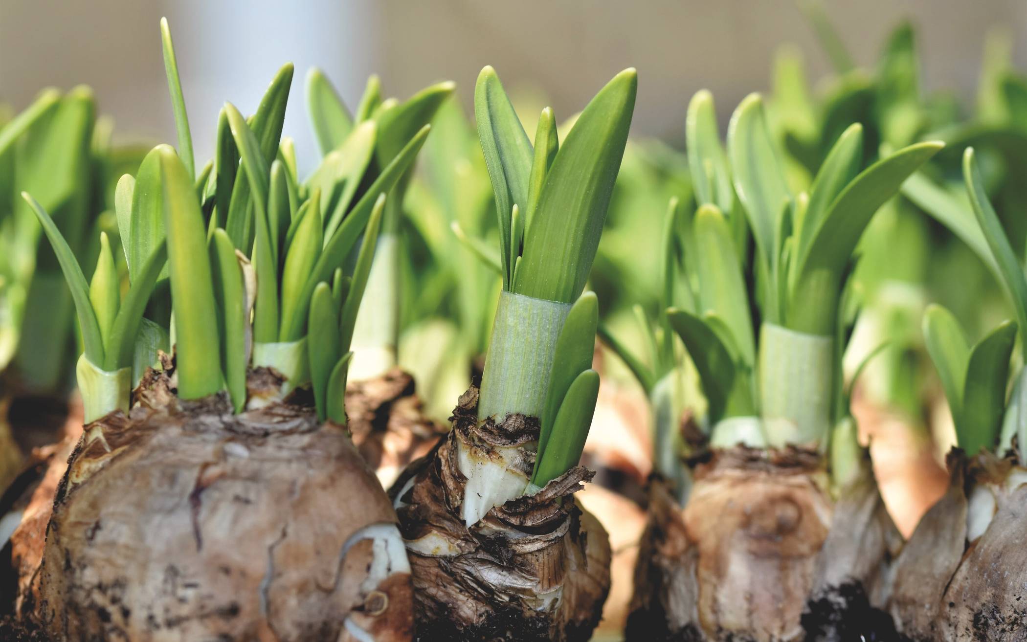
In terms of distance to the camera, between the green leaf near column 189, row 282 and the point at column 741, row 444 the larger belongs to the point at column 741, row 444.
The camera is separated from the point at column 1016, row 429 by 23.7 centimeters.
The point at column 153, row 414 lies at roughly 21.2 centimeters from the camera.
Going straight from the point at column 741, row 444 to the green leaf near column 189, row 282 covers 13.8 centimeters.
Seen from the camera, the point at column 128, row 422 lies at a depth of 21.5 centimeters.
